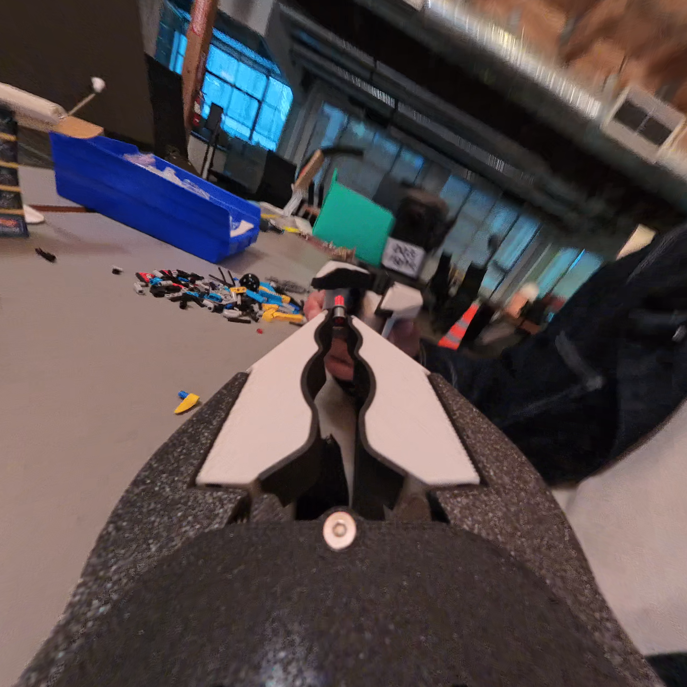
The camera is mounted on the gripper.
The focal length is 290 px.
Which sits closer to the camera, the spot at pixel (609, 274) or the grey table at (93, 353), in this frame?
The grey table at (93, 353)
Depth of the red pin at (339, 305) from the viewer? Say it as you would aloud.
Fourteen centimetres
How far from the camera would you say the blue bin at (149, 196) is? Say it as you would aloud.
Forty-seven centimetres
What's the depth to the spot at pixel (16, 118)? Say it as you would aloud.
Thirty-one centimetres
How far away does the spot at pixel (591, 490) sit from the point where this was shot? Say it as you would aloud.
Twenty-five centimetres
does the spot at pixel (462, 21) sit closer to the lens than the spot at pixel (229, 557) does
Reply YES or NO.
NO
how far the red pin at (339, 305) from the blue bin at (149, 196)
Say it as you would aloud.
Fifty-one centimetres
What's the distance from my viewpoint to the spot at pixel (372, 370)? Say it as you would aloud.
Ten centimetres
